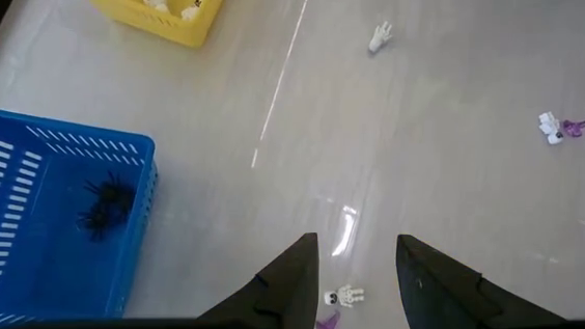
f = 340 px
my fingertips and the blue basket at pixel (63, 274), less than 40 cm apart?
Answer: Yes.
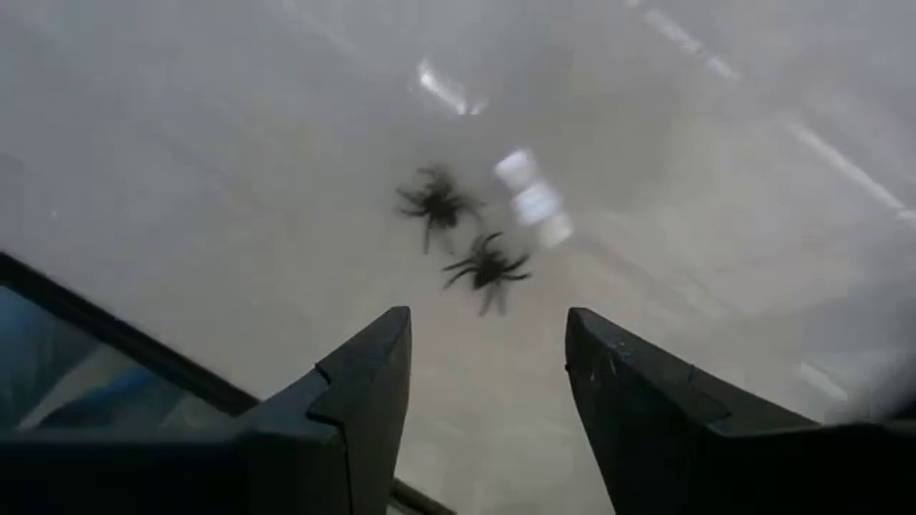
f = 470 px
my fingertips and the black spider at pixel (491, 269), less than 15 cm apart?
Answer: Yes.
